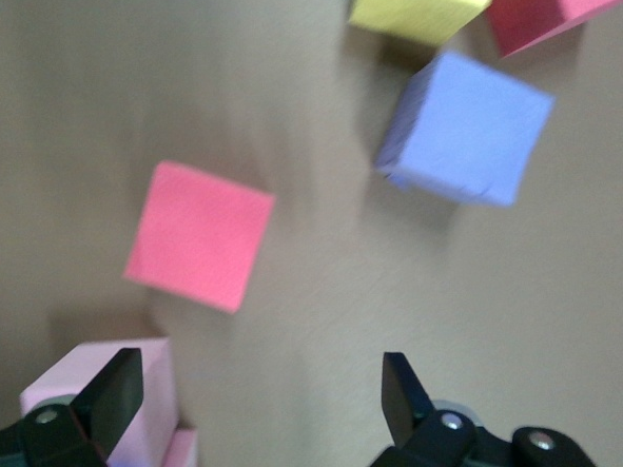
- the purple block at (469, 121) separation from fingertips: 15.3 centimetres
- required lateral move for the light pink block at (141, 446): left
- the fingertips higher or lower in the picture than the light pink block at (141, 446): higher
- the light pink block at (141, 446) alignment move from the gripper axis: left by 6.3 centimetres, down by 5.4 centimetres
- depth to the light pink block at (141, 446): 20.1 centimetres
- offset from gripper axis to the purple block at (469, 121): right by 9.9 centimetres, up by 10.6 centimetres
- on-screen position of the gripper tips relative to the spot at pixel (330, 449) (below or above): above
